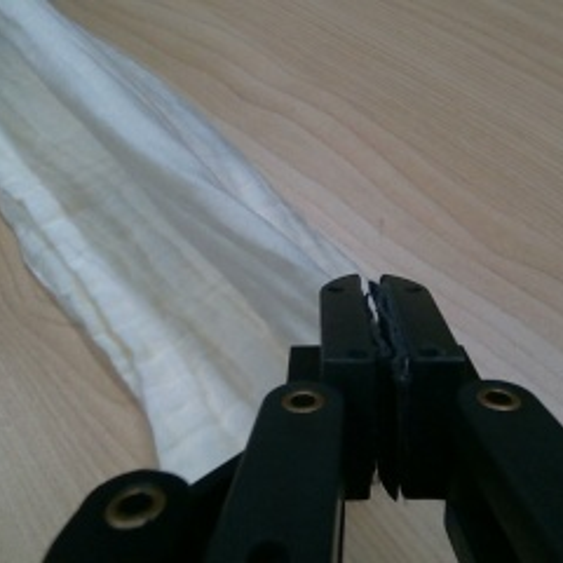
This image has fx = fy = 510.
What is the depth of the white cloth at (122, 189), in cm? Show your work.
Physical size ≈ 8.8 cm
Edge pixels: (28, 261), (208, 125)
Apparent size = √((208 − 28)² + (261 − 125)²) = 226 px
Distance = focal length × physical size / apparent size = 510 × 8.8 / 226 = 19.9 cm
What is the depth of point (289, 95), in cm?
23.1
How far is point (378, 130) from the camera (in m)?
0.216
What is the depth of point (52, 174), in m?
0.206
